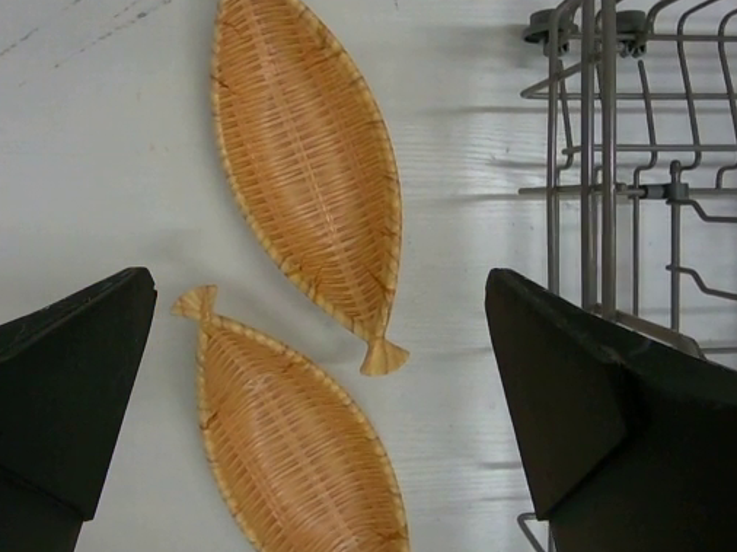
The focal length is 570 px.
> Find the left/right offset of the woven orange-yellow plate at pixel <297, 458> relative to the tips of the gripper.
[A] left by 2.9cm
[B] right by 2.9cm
A
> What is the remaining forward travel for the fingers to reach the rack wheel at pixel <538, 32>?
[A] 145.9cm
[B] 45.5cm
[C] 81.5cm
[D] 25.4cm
D
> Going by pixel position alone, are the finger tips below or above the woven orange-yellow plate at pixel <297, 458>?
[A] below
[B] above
B
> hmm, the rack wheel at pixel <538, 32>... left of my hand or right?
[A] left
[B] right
B
